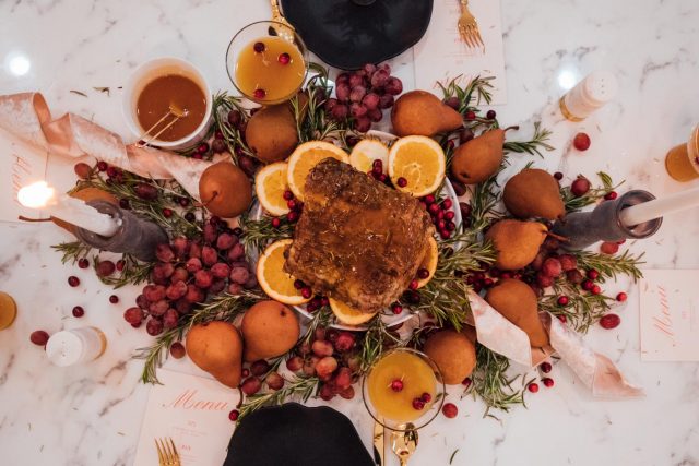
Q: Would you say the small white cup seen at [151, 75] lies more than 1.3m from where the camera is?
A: no
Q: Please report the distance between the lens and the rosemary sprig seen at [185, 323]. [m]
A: about 0.777m
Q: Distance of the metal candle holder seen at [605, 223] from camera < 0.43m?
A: no
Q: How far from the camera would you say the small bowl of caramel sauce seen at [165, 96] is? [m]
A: about 0.779m
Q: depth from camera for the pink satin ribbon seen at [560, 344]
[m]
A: about 0.772m
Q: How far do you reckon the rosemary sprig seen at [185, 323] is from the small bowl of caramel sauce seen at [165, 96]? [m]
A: about 0.246m
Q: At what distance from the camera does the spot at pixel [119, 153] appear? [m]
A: about 0.774m
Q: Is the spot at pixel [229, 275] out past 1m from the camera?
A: no
